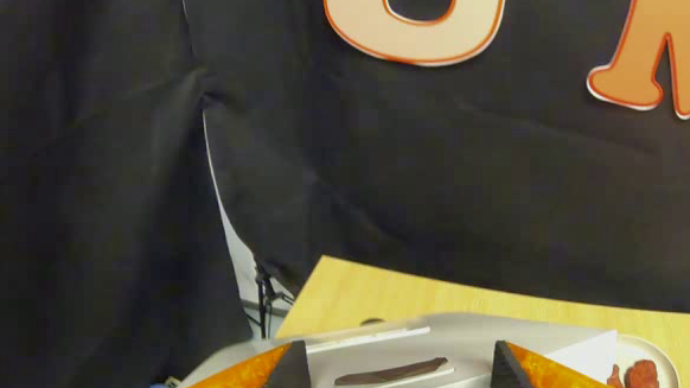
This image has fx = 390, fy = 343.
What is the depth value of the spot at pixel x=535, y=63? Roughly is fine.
419 mm.
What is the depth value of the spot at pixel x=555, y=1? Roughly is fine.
361 mm.
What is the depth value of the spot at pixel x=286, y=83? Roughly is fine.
623 mm.
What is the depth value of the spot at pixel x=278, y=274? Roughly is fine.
959 mm.
